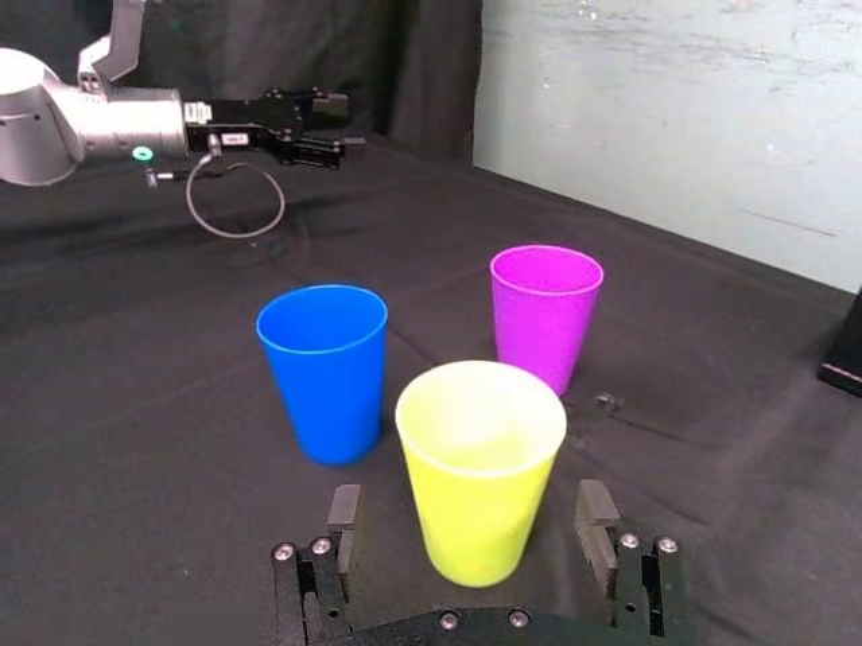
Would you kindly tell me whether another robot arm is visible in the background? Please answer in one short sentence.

Yes, another robot arm is visible in the background.

Does the blue cup near (325, 370) surpass 30 millimetres in width?

Yes.

If I'm looking through this camera, how far away is the blue cup near (325, 370)? No need to be exact.

240 millimetres.

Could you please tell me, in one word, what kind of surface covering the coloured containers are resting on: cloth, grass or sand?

Cloth

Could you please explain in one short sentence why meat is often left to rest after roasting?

Resting helps the meat keep its juices when it is sliced.

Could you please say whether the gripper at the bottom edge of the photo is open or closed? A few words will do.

The gripper is open.

